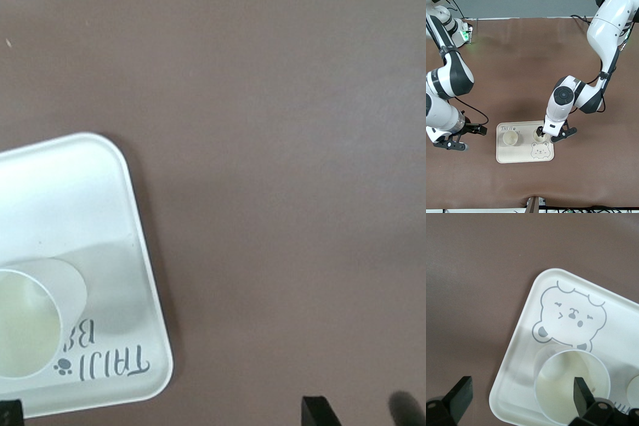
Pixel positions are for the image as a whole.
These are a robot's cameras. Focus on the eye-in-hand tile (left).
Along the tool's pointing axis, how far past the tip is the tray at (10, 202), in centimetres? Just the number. 22.8
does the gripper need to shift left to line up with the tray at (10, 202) Yes
